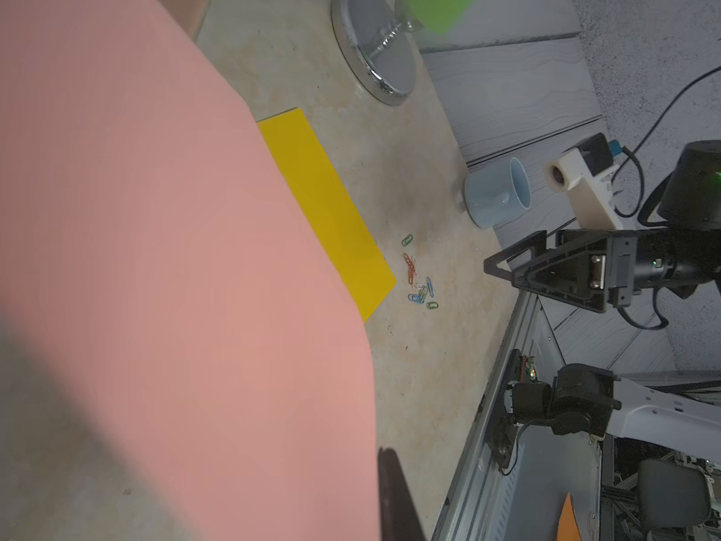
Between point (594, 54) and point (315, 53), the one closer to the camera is point (315, 53).
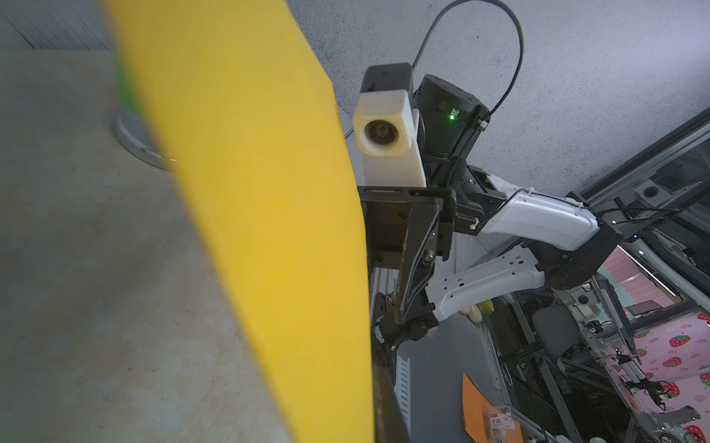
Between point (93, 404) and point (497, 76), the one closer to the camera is point (93, 404).
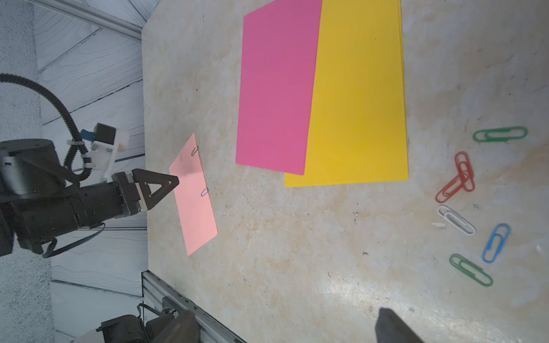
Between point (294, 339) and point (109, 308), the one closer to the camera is point (294, 339).
